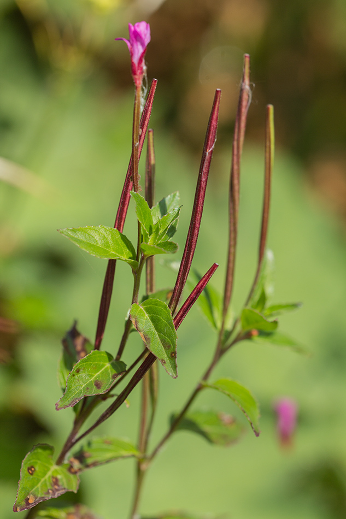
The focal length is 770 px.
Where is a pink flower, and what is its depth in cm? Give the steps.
Location: (138, 48)
Endpoints: (137, 86), (138, 22)
Span in pixels = sqrt((138 - 137)^2 + (86 - 22)^2) = 64 px
True span: about 1.4 cm
Distance from the camera = focal length * true span / span in pixels = 770 * 1.4 / 64 = 16.8 cm
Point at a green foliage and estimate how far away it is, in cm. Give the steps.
Location: (103, 243)
Endpoints: (59, 229), (135, 254)
Span in pixels = sqrt((135 - 59)^2 + (254 - 229)^2) = 80 px
True span: about 1.8 cm
Distance from the camera = focal length * true span / span in pixels = 770 * 1.8 / 80 = 17.3 cm
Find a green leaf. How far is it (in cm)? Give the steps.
Location: (157, 331)
Endpoints: (144, 301), (176, 376)
Span in pixels = sqrt((176 - 144)^2 + (376 - 301)^2) = 82 px
True span: about 1.8 cm
Distance from the camera = focal length * true span / span in pixels = 770 * 1.8 / 82 = 16.9 cm
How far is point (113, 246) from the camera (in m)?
0.174
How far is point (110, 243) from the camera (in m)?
0.174
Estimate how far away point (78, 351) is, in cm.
20.4
